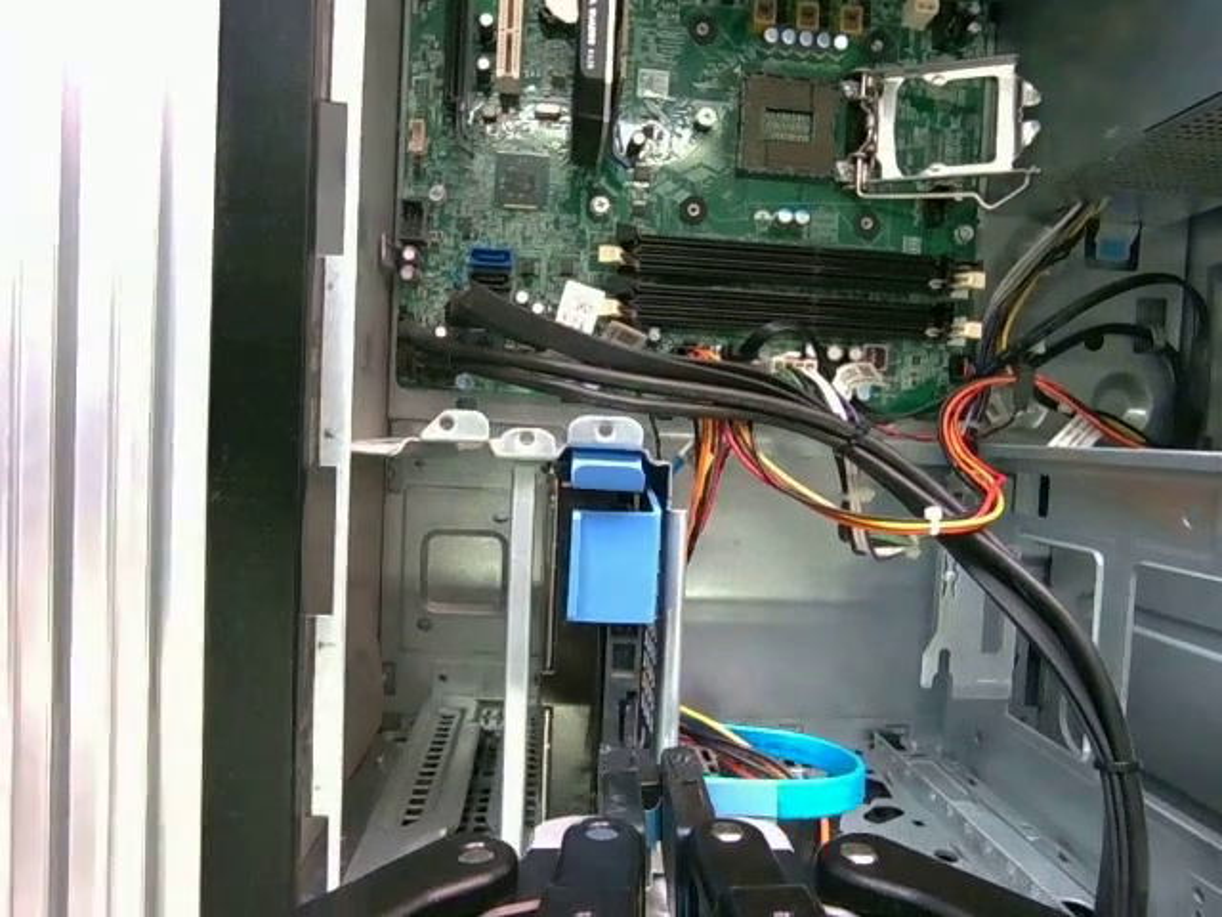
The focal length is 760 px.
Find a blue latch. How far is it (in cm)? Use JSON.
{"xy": [613, 543], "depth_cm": 18.0}
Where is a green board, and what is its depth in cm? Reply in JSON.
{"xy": [527, 205], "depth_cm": 31.1}
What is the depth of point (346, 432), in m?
0.165
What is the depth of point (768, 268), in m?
0.315
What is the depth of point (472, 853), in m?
0.107
